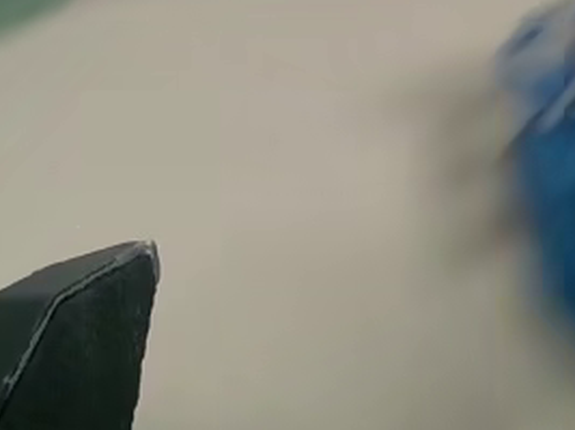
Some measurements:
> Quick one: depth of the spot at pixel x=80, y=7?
About 44.8 centimetres
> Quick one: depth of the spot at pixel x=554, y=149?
About 23.0 centimetres
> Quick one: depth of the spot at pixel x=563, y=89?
About 24.1 centimetres
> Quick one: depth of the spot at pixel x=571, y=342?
About 20.8 centimetres
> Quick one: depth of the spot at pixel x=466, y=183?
About 26.4 centimetres
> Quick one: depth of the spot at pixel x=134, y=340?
About 9.8 centimetres
